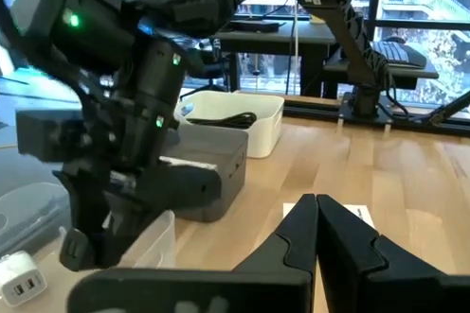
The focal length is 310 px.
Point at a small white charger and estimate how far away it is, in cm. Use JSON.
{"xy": [20, 281], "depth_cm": 28.8}
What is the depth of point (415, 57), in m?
1.077
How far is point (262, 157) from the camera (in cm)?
57.4
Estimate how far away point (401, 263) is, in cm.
6.0
